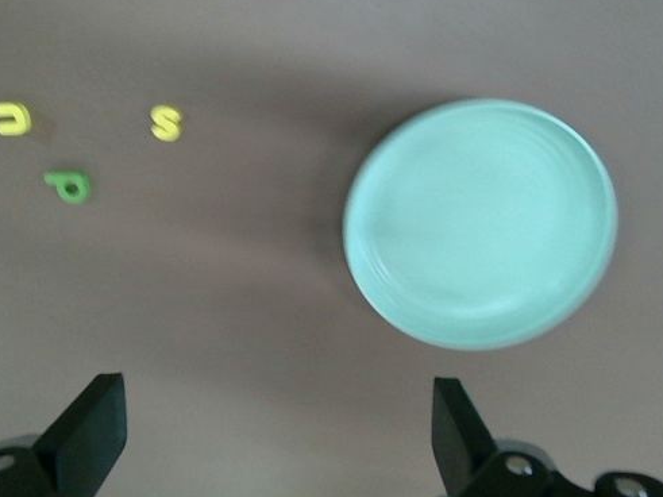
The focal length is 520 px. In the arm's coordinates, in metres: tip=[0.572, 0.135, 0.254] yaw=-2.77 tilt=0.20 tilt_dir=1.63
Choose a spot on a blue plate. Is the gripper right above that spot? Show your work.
Blue plate: pixel (480, 223)
Going straight down, the gripper lands at: (321, 177)
Gap right in the picture ≈ 0.125 m
Gap up in the picture ≈ -0.036 m
Picture right, in the arm's axes = (cos(yaw), sin(yaw)) = (cos(-2.77), sin(-2.77)) = (-0.932, -0.363)
Picture up, in the arm's axes = (-sin(yaw), cos(yaw)) = (0.363, -0.932)
Move = gap right · picture right + gap up · picture up = 0.125 · (-0.932, -0.363) + (-0.036) · (0.363, -0.932) = (-0.130, -0.012) m
New position = tip + move = (0.572, 0.135) + (-0.130, -0.012) = (0.442, 0.123) m
Length of the move = √((-0.130)² + (-0.012)²) = 0.131 m
Lined up (within 0.02 m)? 0.131 ≥ 0.02, so no
